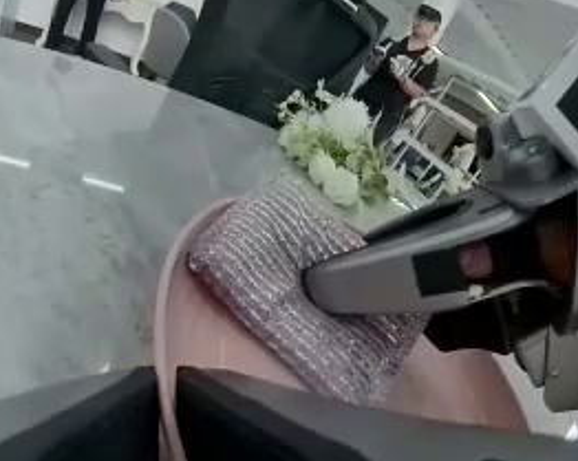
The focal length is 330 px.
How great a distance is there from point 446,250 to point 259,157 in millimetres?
282

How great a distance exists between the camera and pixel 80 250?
0.140m

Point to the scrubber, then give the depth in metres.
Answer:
[290, 276], 0.178 metres

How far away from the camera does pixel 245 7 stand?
0.586 meters

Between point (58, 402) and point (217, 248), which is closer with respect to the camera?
point (58, 402)

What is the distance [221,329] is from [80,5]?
3161 millimetres

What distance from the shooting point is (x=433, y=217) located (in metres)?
0.202

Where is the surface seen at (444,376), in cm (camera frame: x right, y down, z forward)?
(11.1, 9.8, 23.0)

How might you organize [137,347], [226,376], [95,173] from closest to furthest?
[226,376] < [137,347] < [95,173]

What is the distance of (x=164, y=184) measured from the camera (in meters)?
0.229

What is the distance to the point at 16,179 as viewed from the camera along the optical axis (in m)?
0.142

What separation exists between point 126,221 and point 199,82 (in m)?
0.610

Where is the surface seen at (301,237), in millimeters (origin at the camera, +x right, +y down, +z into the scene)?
(7, 4, 185)

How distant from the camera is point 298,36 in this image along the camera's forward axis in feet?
2.314

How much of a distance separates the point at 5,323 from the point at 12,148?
131mm

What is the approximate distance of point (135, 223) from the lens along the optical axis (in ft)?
0.590

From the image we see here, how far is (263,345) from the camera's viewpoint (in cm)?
16.4

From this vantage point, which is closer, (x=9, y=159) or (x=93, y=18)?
(x=9, y=159)
